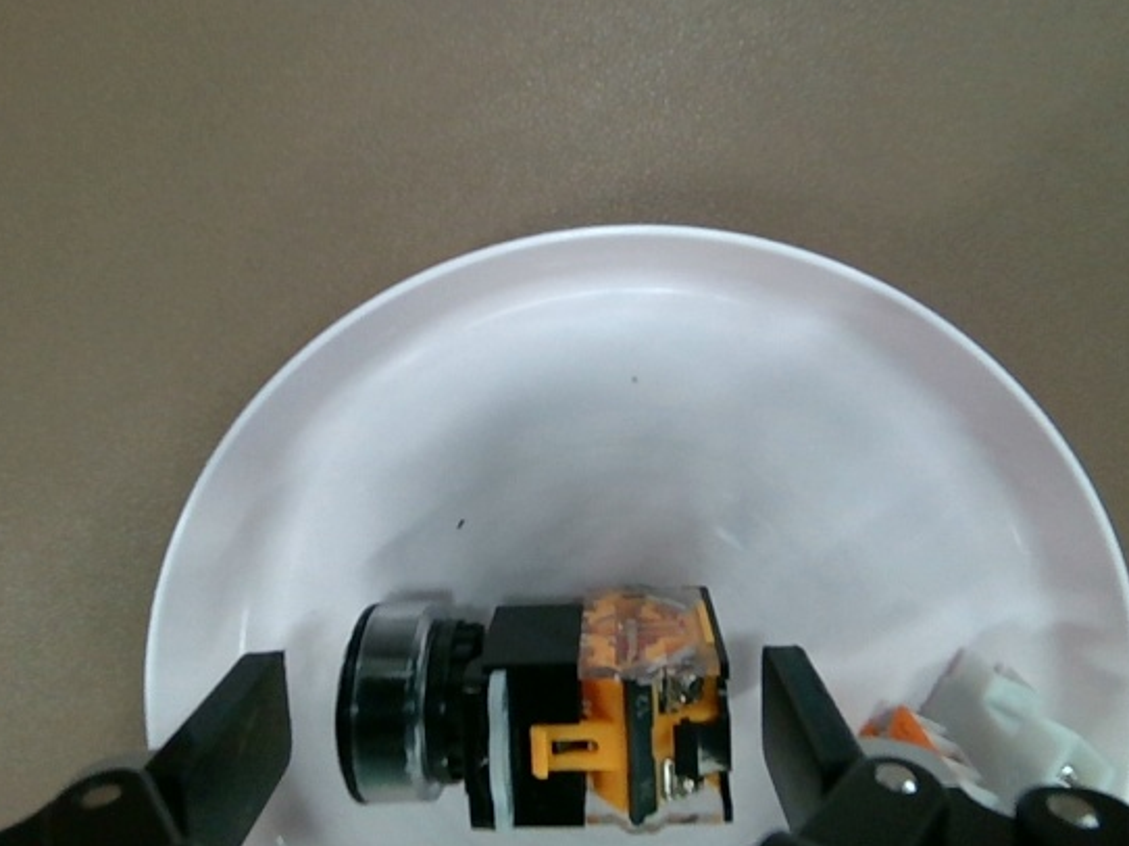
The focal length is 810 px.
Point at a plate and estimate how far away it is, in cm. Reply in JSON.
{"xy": [565, 413], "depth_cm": 15.9}
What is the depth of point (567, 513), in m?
0.162
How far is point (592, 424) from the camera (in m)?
0.159
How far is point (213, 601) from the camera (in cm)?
15.6
